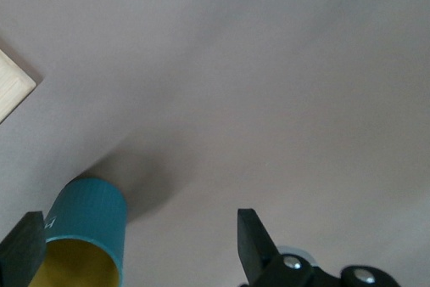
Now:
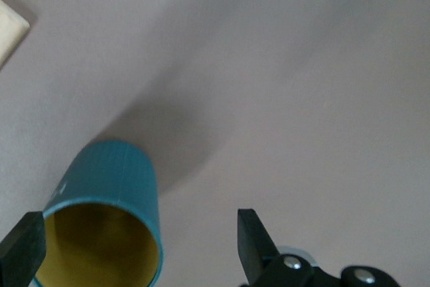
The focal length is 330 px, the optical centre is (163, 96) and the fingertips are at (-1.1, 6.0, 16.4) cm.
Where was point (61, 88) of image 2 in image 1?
[56, 134]
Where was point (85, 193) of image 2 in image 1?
[68, 231]
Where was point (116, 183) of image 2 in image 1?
[93, 223]
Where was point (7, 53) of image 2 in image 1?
[15, 106]
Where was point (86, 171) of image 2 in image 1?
[70, 208]
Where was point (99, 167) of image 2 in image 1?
[81, 207]
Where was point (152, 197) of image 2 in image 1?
[119, 233]
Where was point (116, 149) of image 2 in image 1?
[96, 187]
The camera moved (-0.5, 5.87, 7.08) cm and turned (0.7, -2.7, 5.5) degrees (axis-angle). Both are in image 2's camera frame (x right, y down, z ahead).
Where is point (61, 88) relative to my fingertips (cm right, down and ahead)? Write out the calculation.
Match in image 1: (56, 134)
Lens distortion: small
With the camera's turn undone = (56, 134) rotated by (-0.7, 2.7, -5.5) degrees = (77, 147)
Disparity in y = 147 − 88 = 59 px
Pixels from centre = 147 − 96 = 51 px
Depth = (focal length × move down − pixels from centre × move ahead) / disparity = (330 × 5.87 − 51 × 7.08) / 59 = (1937.1 − 361.08) / 59 = 1576.02 / 59 = 26.7 cm
Right of the camera = (x − centre x) × depth / focal length = (61 − 163) × 26.7 / 330 = -8.3 cm
Down from the camera = (y − centre y) × depth / focal length = (88 − 96) × 26.7 / 330 = -0.6 cm
From the fingertips = (right, down, depth) − fingertips = (-8.3, -0.6, 26.7) − (-1.1, 6.0, 16.4) = (-7.2, -6.6, 10.3) cm
Between the fingers? no
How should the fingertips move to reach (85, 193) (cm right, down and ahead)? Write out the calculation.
Match in image 1: (68, 231)
Lens distortion: small
With the camera's turn undone = (68, 231) rotated by (-0.7, 2.7, -5.5) degrees = (98, 242)
Disparity in y = 242 − 193 = 49 px
Pixels from centre = 242 − 96 = 146 px
Depth = (focal length × move down − pixels from centre × move ahead) / disparity = (330 × 5.87 − 146 × 7.08) / 49 = (1937.1 − 1033.68) / 49 = 903.42 / 49 = 18.4 cm
Right of the camera = (x − centre x) × depth / focal length = (85 − 163) × 18.4 / 330 = -4.3 cm
Down from the camera = (y − centre y) × depth / focal length = (193 − 96) × 18.4 / 330 = 5.4 cm
From the fingertips = (right, down, depth) − fingertips = (-4.3, 5.4, 18.4) − (-1.1, 6.0, 16.4) = (-3.2, -0.6, 2.0) cm
Between the fingers? no
